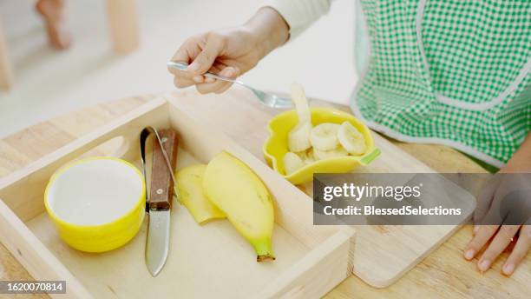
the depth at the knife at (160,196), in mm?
approx. 1116 mm
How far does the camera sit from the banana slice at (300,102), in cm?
approx. 117.9 cm
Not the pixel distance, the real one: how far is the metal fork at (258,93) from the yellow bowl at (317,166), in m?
approx. 0.177 m
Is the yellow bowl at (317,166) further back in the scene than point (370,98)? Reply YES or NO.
NO
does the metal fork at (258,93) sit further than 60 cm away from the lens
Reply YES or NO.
YES
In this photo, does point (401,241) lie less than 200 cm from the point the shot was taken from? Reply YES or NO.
YES
